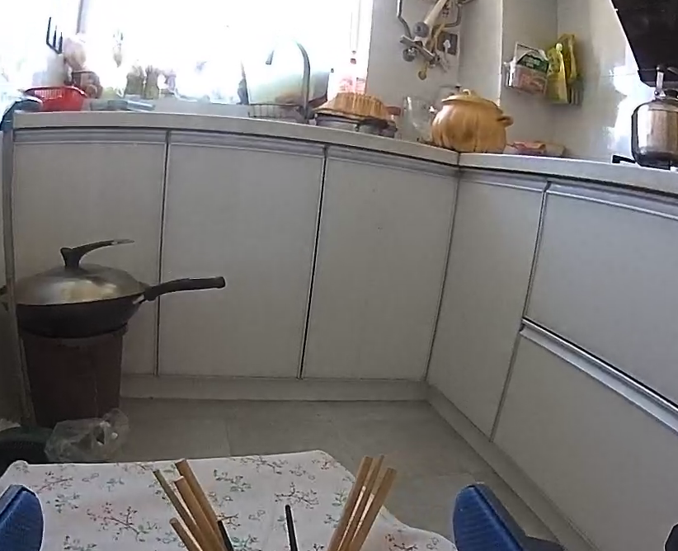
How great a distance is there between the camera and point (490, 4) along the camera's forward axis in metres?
1.70

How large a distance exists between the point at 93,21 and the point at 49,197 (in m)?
0.95

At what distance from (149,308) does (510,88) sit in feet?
4.68

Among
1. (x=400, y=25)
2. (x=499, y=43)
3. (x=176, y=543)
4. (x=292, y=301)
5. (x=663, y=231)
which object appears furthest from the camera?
(x=400, y=25)

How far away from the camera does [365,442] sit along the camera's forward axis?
1.30m

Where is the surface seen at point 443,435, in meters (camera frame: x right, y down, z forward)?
(0.310, 0.446, 1.394)

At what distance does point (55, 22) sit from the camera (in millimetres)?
1288

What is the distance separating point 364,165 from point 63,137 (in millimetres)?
779

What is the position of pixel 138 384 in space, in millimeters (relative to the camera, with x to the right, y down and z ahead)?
(-550, 295, 1299)

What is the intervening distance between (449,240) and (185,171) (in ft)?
2.51

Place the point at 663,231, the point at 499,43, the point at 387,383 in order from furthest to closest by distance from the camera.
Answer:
the point at 499,43, the point at 387,383, the point at 663,231

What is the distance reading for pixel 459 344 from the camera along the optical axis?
4.590 ft

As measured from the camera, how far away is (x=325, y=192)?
133.9 centimetres

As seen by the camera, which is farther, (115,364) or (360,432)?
(360,432)

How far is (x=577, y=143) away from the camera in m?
1.67

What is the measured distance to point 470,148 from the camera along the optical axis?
137.5cm

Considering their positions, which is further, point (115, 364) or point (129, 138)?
point (129, 138)

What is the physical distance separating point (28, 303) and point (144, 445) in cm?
45.6

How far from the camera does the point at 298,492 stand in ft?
1.97

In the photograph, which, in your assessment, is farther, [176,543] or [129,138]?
[129,138]

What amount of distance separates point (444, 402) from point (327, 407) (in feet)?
1.17

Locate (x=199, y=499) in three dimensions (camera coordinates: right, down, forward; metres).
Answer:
(-0.090, 0.147, 0.304)

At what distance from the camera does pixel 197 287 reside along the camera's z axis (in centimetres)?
96.5
